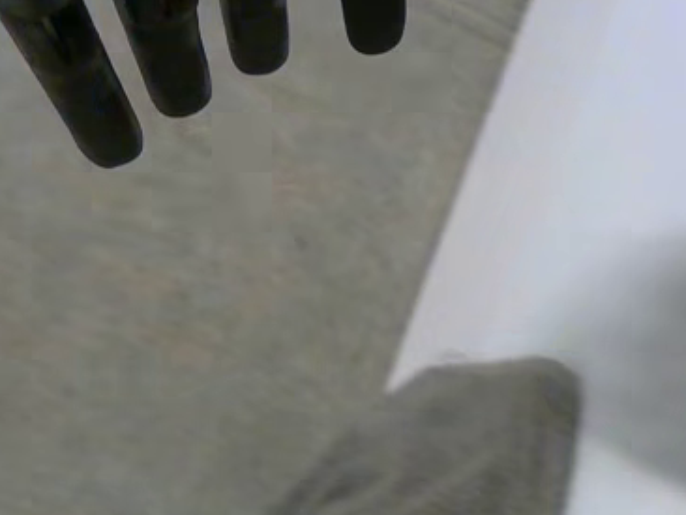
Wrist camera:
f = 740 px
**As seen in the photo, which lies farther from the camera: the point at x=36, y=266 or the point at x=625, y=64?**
the point at x=36, y=266

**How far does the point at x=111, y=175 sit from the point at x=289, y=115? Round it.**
0.13 m

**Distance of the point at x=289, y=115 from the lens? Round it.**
0.56 m

